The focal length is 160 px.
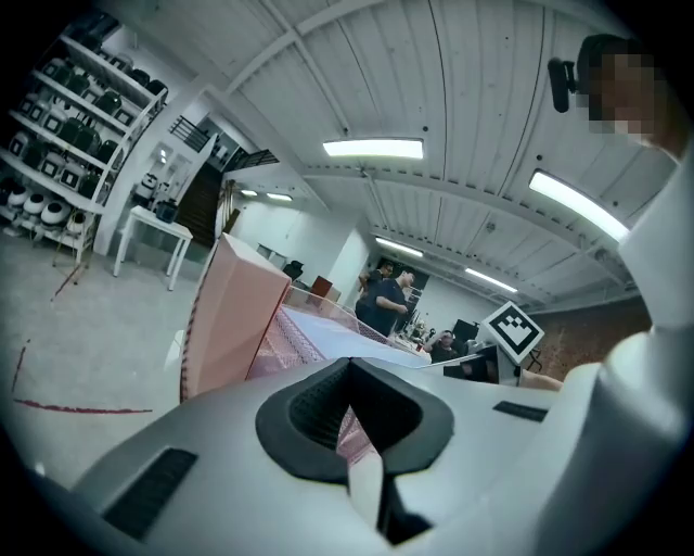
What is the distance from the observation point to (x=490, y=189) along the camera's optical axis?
147.7 centimetres

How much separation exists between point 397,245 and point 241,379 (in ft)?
12.56

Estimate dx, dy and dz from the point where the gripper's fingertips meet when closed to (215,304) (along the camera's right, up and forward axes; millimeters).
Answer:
(-134, 28, 20)

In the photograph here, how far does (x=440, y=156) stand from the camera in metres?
1.50

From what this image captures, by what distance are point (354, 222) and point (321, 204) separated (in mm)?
1155

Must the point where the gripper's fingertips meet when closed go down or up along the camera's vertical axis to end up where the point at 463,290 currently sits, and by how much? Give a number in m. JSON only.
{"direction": "down", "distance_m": 0.314}

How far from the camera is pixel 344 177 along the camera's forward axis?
8.153ft

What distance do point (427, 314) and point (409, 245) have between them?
1995 mm

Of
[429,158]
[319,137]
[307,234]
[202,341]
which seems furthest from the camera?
[307,234]

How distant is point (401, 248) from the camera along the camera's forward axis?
11.913ft

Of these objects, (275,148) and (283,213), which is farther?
(283,213)

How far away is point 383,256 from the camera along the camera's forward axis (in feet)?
15.93

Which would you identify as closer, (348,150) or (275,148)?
(348,150)

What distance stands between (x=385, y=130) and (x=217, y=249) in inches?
86.97

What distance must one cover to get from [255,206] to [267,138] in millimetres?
3484

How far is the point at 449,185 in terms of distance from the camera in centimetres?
176.0

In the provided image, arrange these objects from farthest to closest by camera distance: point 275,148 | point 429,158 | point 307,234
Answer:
point 307,234 → point 275,148 → point 429,158

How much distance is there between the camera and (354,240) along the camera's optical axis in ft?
12.69

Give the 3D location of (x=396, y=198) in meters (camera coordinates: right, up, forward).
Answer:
(0.868, 1.427, 2.716)

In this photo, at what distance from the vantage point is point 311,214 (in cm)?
416.7

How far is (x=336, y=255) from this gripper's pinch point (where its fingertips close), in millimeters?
3592

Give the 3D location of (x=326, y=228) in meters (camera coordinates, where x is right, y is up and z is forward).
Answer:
(-0.518, 1.201, 3.908)

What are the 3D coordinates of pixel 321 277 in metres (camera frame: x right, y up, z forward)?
(-0.589, 0.000, 3.601)

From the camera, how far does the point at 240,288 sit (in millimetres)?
133

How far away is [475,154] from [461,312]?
13.110 feet

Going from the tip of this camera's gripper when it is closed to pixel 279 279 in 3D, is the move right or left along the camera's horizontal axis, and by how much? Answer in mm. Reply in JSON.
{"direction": "left", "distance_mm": 78}

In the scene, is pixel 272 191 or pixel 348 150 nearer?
pixel 348 150
